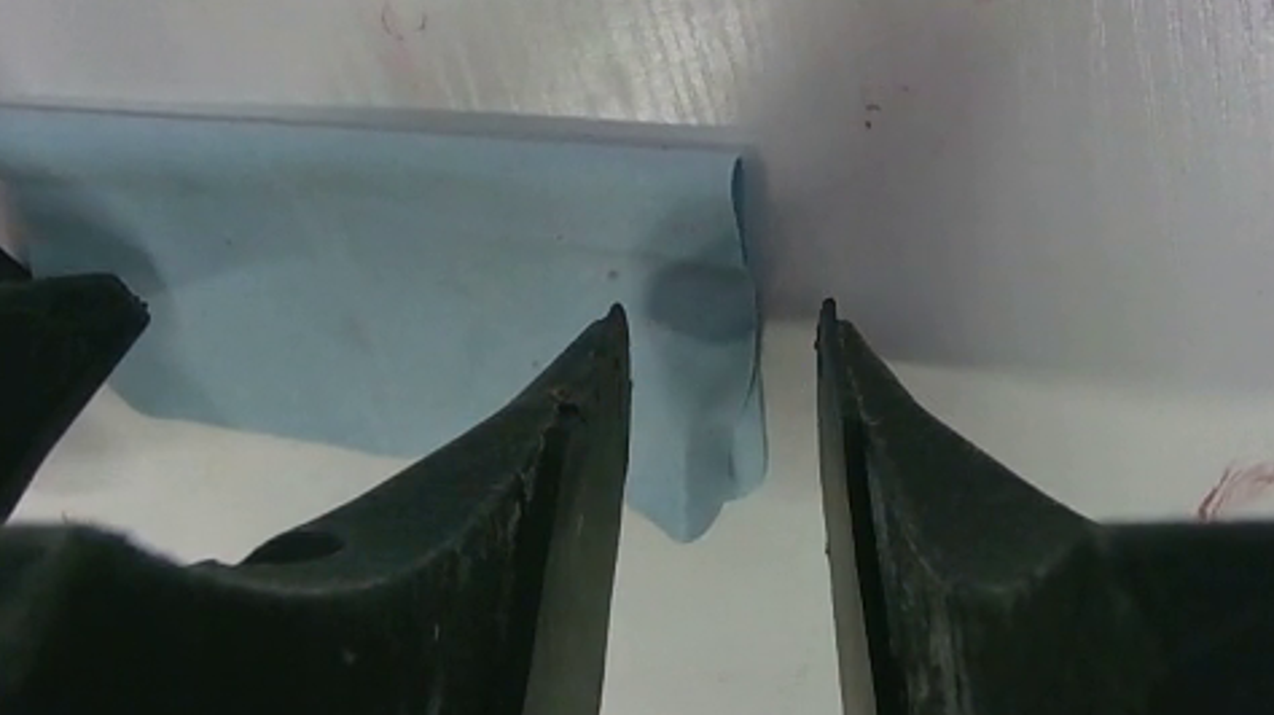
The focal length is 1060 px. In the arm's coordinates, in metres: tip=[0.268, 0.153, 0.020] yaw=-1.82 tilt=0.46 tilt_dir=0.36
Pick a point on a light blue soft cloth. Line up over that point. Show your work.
Light blue soft cloth: pixel (361, 280)
Spot straight below the gripper: (737, 319)
Error right in the picture ≈ -0.064 m
Error up in the picture ≈ -0.003 m
Picture right, in the arm's axes = (cos(yaw), sin(yaw)) = (cos(-1.82), sin(-1.82)) = (-0.247, -0.969)
Picture up, in the arm's axes = (-sin(yaw), cos(yaw)) = (0.969, -0.247)
Move = error right × picture right + error up × picture up = -0.064 × (-0.247, -0.969) + (-0.003) × (0.969, -0.247) = (0.013, 0.063) m
Goal = tip + move = (0.268, 0.153) + (0.013, 0.063) = (0.281, 0.216) m
Length of the move = √(0.013² + 0.063²) = 0.064 m
Lined up already (within 0.02 m)? 0.064 ≥ 0.02, so no
